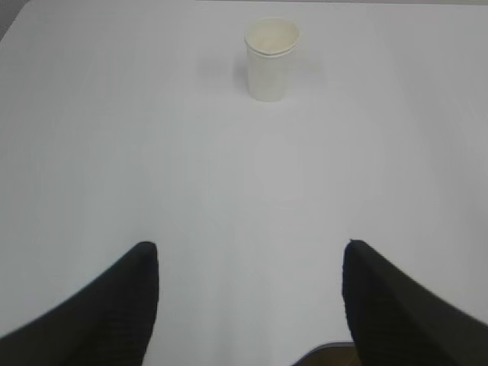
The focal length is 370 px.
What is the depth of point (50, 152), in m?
0.453
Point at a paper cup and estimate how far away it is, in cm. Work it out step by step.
Location: (271, 38)
Opposite edges: (257, 99), (276, 17)
Size in the image = sqrt((276 - 257)^2 + (99 - 17)^2) = 84 px
True size: about 10.5 cm
Distance from the camera = focal length * true size / size in the image = 370 * 10.5 / 84 = 46.2 cm
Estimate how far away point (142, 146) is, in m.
0.461
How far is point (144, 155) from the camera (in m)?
0.452
